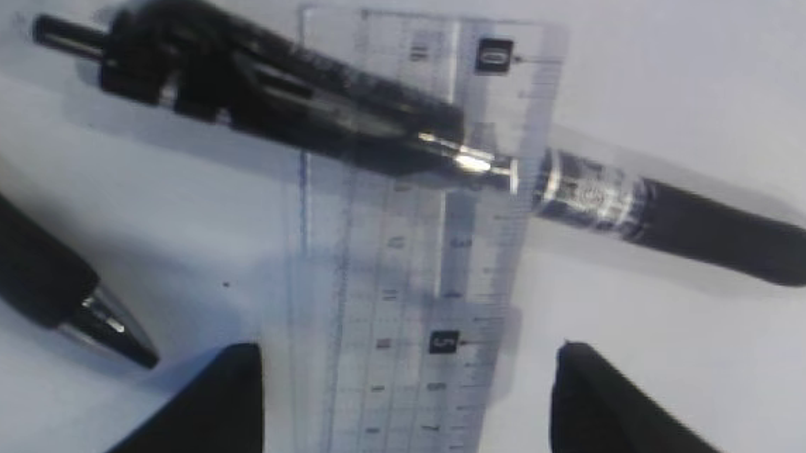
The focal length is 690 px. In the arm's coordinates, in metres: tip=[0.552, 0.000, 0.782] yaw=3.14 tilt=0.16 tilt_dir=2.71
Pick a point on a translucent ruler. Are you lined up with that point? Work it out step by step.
Translucent ruler: pixel (409, 318)
Going straight down, the gripper lands at: (404, 373)
Gap right in the image ≈ 0.001 m
Gap up in the image ≈ 0.012 m
Image right, in the arm's axes = (cos(yaw), sin(yaw)) = (cos(3.14), sin(3.14)) = (-1.000, 0.002)
Image up, in the arm's axes = (-sin(yaw), cos(yaw)) = (-0.002, -1.000)
Move = gap right * image right + gap up * image up = 0.001 * (-1.000, 0.002) + 0.012 * (-0.002, -1.000) = (-0.001, -0.012) m
Goal = tip + move = (0.552, 0.000) + (-0.001, -0.012) = (0.551, -0.012) m
Distance to move = sqrt((-0.001)^2 + (-0.012)^2) = 0.012 m
Lined up (within 0.02 m)? 0.012 < 0.02, so yes
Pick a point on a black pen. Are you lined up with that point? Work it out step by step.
Black pen: pixel (367, 109)
Going straight down, the gripper lands at: (404, 373)
Gap right in the image ≈ -0.007 m
Gap up in the image ≈ 0.051 m
Image right, in the arm's axes = (cos(yaw), sin(yaw)) = (cos(3.14), sin(3.14)) = (-1.000, 0.002)
Image up, in the arm's axes = (-sin(yaw), cos(yaw)) = (-0.002, -1.000)
Move = gap right * image right + gap up * image up = -0.007 * (-1.000, 0.002) + 0.051 * (-0.002, -1.000) = (0.007, -0.051) m
Goal = tip + move = (0.552, 0.000) + (0.007, -0.051) = (0.559, -0.051) m
Distance to move = sqrt(0.007^2 + (-0.051)^2) = 0.051 m
Lined up (within 0.02 m)? 0.051 >= 0.02, so no
